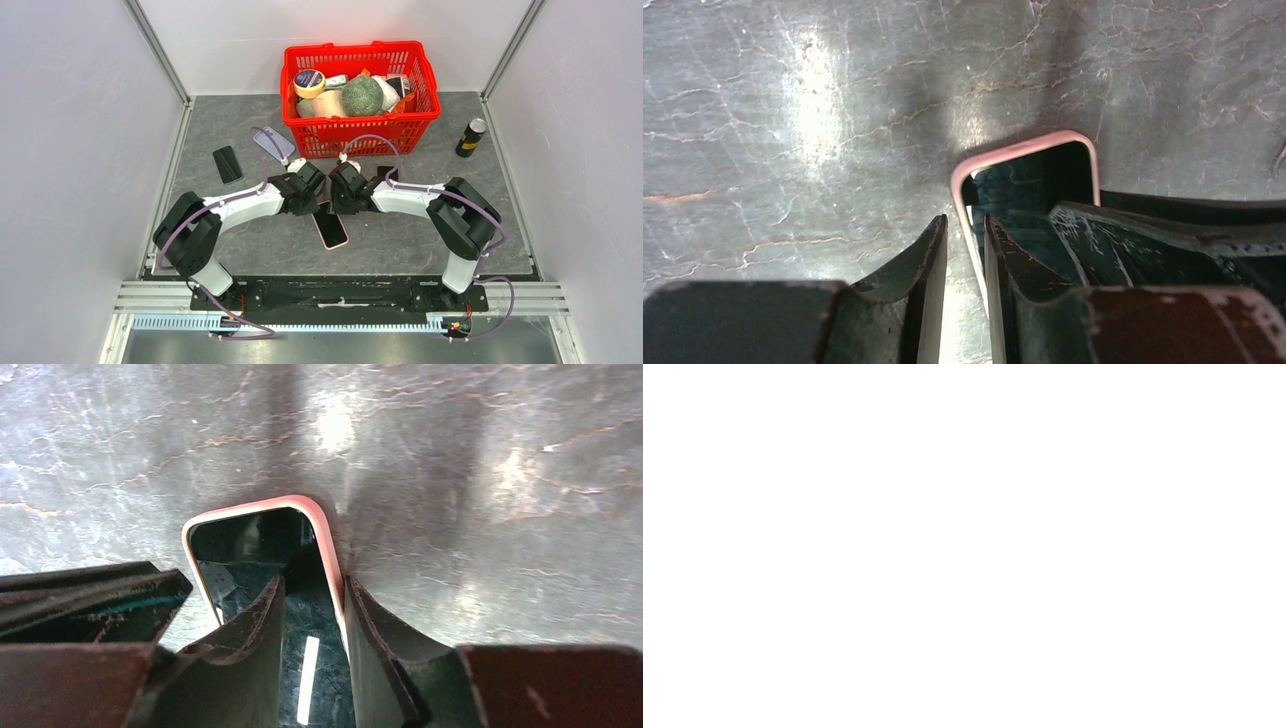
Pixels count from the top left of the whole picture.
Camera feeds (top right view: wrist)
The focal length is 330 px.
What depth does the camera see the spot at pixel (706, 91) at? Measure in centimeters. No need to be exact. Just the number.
13
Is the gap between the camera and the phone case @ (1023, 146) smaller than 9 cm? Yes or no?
no
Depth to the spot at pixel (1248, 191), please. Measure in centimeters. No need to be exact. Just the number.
21
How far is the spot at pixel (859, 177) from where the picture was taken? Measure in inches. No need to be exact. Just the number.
6
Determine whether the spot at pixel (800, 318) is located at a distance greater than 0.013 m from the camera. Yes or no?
yes
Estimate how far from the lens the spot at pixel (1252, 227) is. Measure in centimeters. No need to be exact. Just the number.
10
